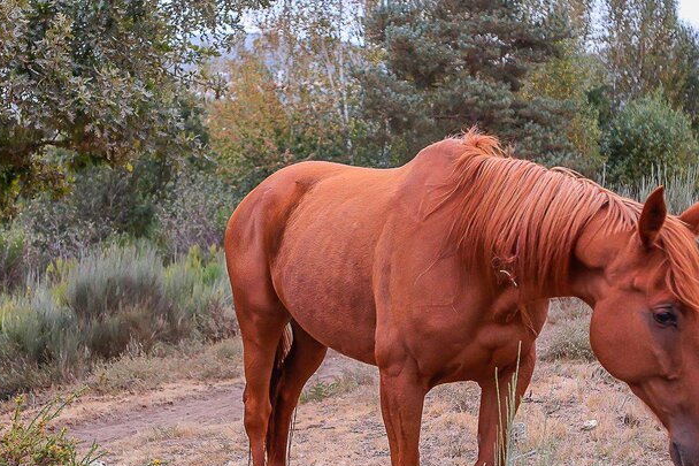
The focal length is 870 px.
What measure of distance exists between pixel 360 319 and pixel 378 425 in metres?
3.20

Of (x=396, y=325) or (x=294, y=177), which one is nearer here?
(x=396, y=325)

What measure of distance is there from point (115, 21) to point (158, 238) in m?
8.99

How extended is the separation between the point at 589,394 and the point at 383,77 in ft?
42.4

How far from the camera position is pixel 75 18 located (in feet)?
24.9

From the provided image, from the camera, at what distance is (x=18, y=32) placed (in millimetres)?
6840

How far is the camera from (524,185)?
332 cm

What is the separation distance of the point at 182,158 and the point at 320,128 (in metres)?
14.6

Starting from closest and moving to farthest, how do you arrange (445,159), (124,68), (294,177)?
(445,159) → (294,177) → (124,68)

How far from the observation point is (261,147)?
2243 centimetres

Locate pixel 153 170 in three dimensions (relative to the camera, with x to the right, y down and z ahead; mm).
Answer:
(-3872, -1225, 17212)

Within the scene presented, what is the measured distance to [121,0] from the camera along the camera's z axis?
769cm

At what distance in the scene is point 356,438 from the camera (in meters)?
6.78

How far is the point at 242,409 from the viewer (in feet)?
27.4

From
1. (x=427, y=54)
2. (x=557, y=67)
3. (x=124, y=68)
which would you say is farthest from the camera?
(x=557, y=67)

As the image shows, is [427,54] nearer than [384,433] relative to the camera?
No

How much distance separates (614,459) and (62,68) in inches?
201

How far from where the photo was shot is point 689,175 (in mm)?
11545

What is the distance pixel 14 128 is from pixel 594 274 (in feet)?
18.8

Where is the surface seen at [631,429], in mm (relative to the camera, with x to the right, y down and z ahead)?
(1877, 1307, 5764)

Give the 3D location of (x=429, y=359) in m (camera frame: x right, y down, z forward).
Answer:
(0.32, 0.51, 3.50)

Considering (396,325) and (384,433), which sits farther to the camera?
(384,433)

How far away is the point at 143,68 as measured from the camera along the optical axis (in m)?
7.72
